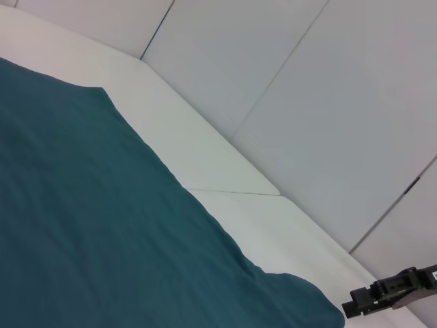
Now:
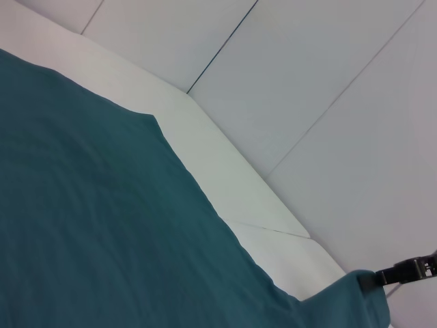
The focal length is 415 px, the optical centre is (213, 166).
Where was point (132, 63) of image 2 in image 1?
[75, 32]
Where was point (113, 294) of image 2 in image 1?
[66, 289]
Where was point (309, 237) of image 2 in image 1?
[279, 194]
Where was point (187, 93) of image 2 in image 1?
[140, 59]
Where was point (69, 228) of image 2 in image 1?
[10, 225]
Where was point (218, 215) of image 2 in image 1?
[182, 186]
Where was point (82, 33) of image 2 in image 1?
[15, 6]
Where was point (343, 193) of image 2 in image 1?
[307, 147]
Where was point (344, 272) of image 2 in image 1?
[315, 225]
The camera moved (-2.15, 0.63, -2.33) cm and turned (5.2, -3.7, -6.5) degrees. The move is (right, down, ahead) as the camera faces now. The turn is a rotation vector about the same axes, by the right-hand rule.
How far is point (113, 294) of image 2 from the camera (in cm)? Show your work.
Same point in image 1: (66, 289)
Lens distortion: small
Corrected for the turn = (66, 289) rotated by (-5.2, 3.7, 6.5) degrees = (77, 312)
Parallax in x = 77 − 113 = -36 px
Pixels from centre = 77 − 213 = -136 px
Depth = (focal length × move right − pixels from centre × move ahead) / parallax = (415 × (-2.15) − (-136) × (-2.33)) / (-36) = (-892.25 − 316.88) / (-36) = -1209.13 / (-36) = 33.6 cm
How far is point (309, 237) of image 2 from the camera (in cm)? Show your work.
Same point in image 1: (279, 194)
Lens distortion: small
Corrected for the turn = (279, 194) rotated by (-5.2, 3.7, 6.5) degrees = (302, 242)
Parallax in x = 302 − 309 = -7 px, too small to triangulate
Depth by eye ≈ 90.6 cm
